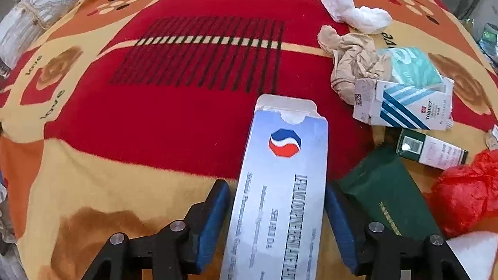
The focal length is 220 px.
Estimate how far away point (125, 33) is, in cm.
19.7
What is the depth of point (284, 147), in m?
0.119
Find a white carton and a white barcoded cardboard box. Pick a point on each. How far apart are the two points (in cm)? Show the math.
White carton: at (386, 103), depth ≈ 11.8 cm
White barcoded cardboard box: at (270, 258), depth ≈ 8.9 cm
Offset in the image plane ≈ 10.4 cm
Depth offset = 11.8 − 8.9 = 2.9 cm
Straight-line distance = √(offset in the image plane² + depth offset²) = √(10.4² + 2.9²) = 10.8 cm
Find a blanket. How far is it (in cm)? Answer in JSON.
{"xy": [125, 111], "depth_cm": 14.0}
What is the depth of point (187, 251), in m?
0.067
